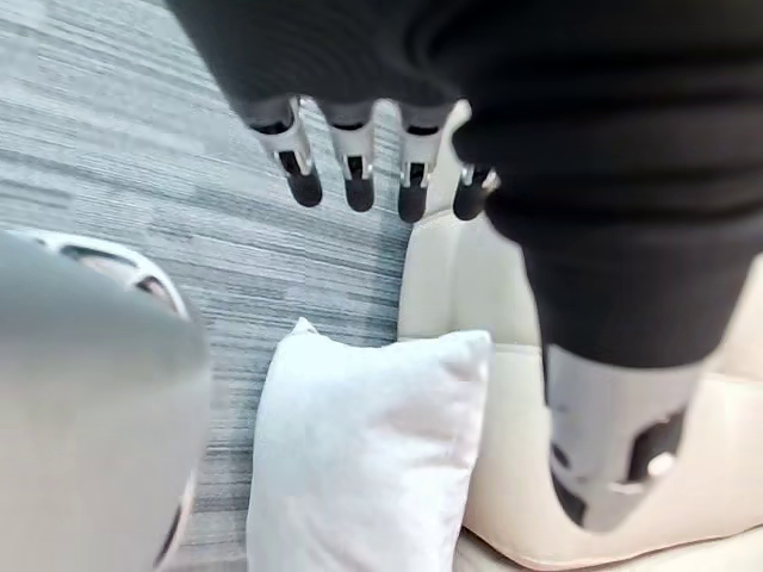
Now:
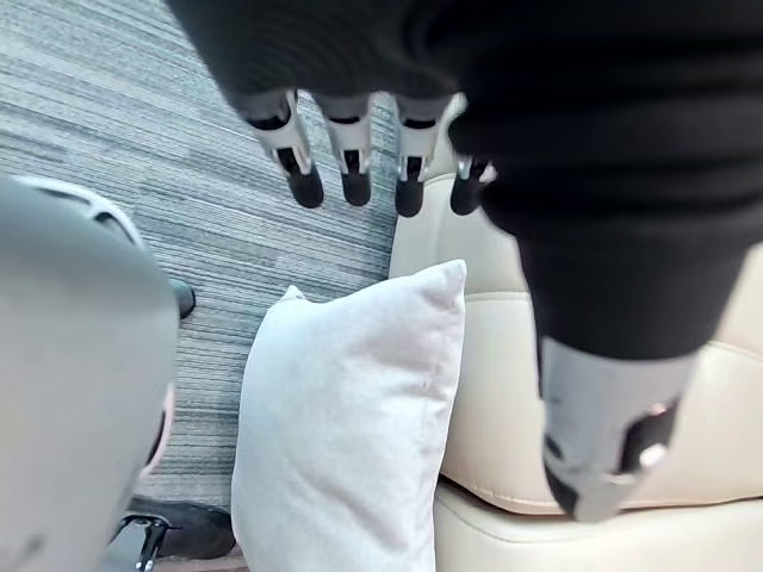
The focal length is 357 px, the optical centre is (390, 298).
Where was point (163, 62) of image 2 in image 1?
[166, 98]
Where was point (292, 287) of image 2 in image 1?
[302, 320]
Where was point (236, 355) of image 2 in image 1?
[247, 391]
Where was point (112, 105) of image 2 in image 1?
[116, 146]
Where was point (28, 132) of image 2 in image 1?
[32, 180]
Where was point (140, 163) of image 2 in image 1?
[146, 204]
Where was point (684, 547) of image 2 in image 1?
out of view
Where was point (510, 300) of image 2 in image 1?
[527, 356]
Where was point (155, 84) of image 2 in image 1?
[158, 121]
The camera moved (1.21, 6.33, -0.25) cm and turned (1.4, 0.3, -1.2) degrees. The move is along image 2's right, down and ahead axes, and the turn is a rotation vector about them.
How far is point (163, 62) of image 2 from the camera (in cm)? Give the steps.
Same point in image 1: (166, 98)
Lens distortion: small
Without the rotation = (166, 98) rotated by (-1.4, -0.3, 1.2) degrees = (171, 104)
Shift in y = 104 - 62 = 42 px
Pixels from centre = 104 - 298 = -194 px
Depth = (focal length * move down - pixels from centre * move ahead) / shift = (357 * 6.33 - (-194) * (-0.25)) / 42 = (2259.81 - 48.5) / 42 = 2211.31 / 42 = 52.7 cm
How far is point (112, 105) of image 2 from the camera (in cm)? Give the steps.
Same point in image 1: (116, 146)
Lens distortion: small
Without the rotation = (116, 146) rotated by (-1.4, -0.3, 1.2) degrees = (119, 150)
Shift in y = 150 - 105 = 45 px
Pixels from centre = 150 - 298 = -148 px
Depth = (focal length * move down - pixels from centre * move ahead) / shift = (357 * 6.33 - (-148) * (-0.25)) / 45 = (2259.81 - 37) / 45 = 2222.81 / 45 = 49.4 cm
